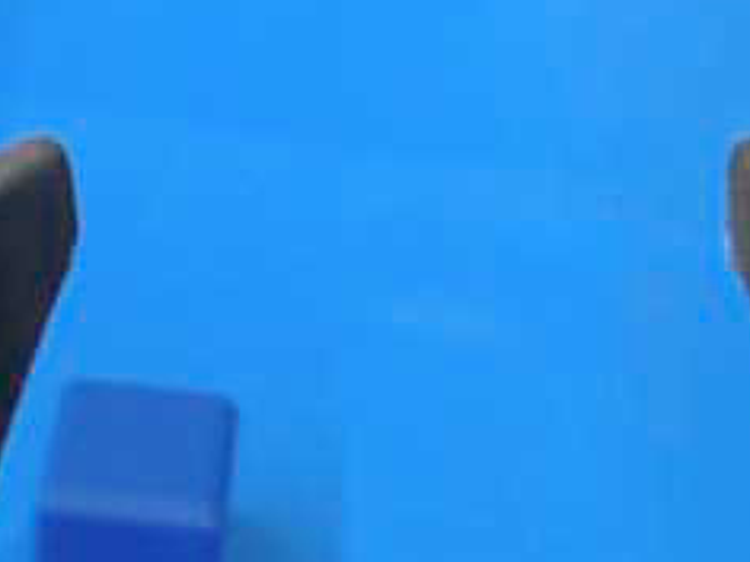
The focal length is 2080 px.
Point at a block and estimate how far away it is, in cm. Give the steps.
Location: (132, 502)
Opposite edges: (40, 498), (227, 516)
Span in pixels = sqrt((227 - 40)^2 + (516 - 498)^2) = 188 px
Real span: about 3.8 cm
Distance from the camera = focal length * real span / span in pixels = 2080 * 3.8 / 188 = 42.0 cm
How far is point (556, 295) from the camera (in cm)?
57.7
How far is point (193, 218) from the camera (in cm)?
57.5
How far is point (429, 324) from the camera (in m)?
0.56
